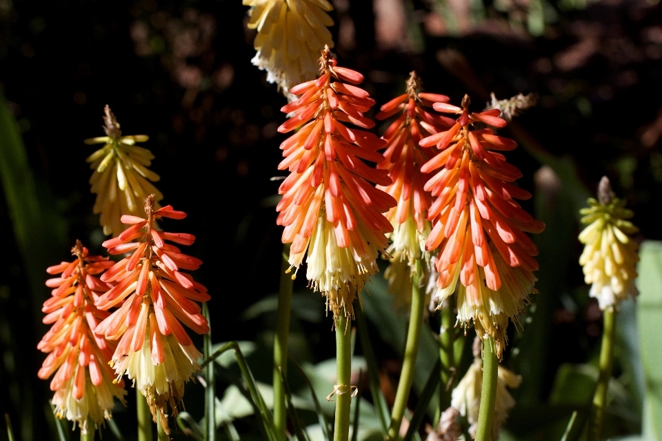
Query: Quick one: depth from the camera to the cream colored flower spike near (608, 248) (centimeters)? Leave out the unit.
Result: 59.8
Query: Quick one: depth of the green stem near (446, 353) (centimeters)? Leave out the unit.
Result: 55.3
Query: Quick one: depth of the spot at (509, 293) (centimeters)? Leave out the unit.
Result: 47.9
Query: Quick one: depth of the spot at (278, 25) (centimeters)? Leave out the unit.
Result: 53.3
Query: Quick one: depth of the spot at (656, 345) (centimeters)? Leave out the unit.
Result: 69.8
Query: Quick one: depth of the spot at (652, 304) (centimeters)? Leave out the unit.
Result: 71.6
